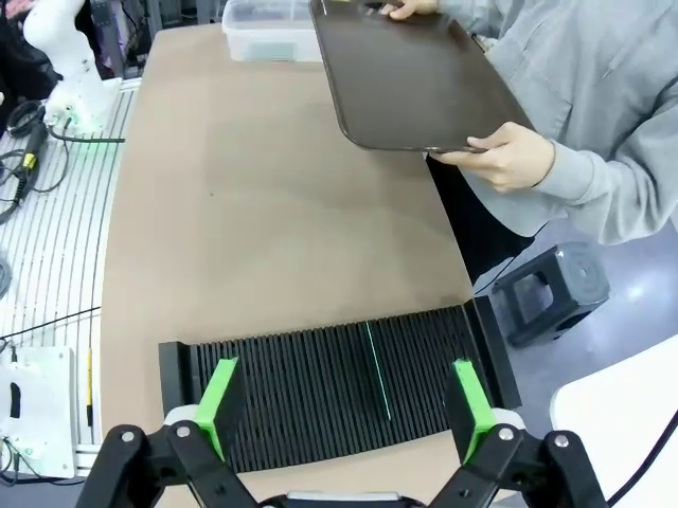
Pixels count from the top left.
camera range to the standing PCB located at (377, 368):
51.3 cm
the spot at pixel (191, 196) camera distance:
61.7 cm
camera-nearest of the spot at pixel (373, 343) and the spot at pixel (542, 405):
the spot at pixel (373, 343)
farther item, the spot at pixel (344, 141) vs the spot at pixel (153, 267):
the spot at pixel (344, 141)
the spot at pixel (139, 303) depth from viewpoint:
52.1 cm
